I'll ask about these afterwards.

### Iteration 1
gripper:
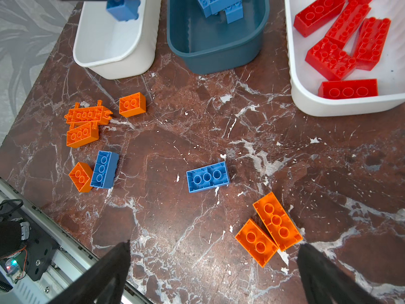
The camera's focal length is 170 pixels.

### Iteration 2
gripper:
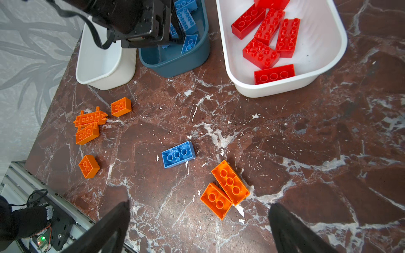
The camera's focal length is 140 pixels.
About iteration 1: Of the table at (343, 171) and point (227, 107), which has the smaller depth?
the table at (343, 171)
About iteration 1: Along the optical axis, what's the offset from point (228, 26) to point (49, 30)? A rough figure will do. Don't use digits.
two hundred twenty-four millimetres
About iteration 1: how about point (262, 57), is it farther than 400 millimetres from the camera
no
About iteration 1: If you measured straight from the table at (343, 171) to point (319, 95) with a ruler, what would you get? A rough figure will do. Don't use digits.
one hundred seven millimetres
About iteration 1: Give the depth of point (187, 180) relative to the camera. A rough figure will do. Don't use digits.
two hundred ninety-six millimetres
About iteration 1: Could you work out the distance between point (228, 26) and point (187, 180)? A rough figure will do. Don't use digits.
two hundred eighty-nine millimetres
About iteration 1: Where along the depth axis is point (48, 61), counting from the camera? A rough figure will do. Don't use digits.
five hundred six millimetres
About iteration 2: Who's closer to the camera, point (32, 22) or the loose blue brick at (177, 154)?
the loose blue brick at (177, 154)
